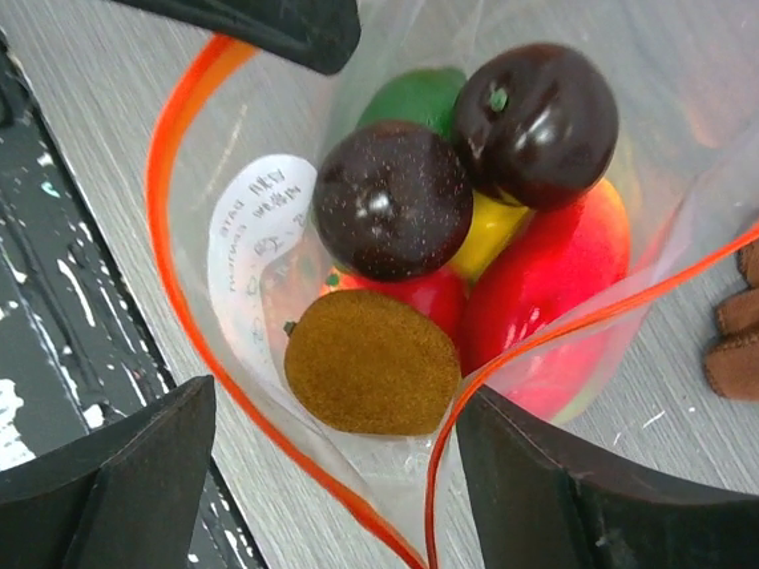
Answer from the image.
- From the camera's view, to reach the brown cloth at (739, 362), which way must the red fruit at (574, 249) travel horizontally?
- right
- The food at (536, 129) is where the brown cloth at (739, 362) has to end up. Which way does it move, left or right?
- left
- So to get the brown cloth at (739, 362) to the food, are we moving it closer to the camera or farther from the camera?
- closer
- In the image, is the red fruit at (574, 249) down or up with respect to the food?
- down
